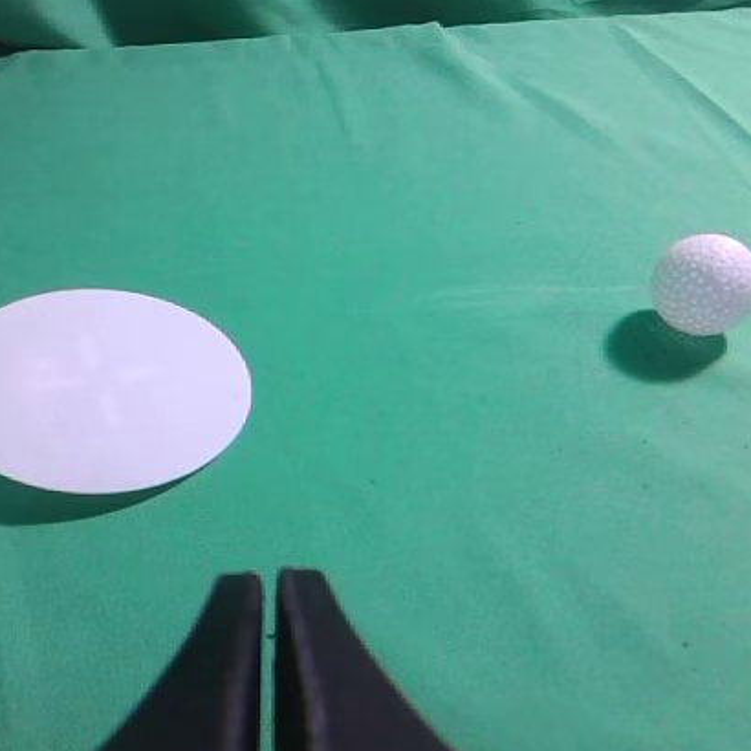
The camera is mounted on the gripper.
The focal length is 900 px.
(1) When packing items in order from the camera's right side to its left side, would the gripper be packed before the ball?
Solution: No
(2) Which of the gripper's sides, left or right, faces away from the ball from the wrist camera's view?
Solution: Left
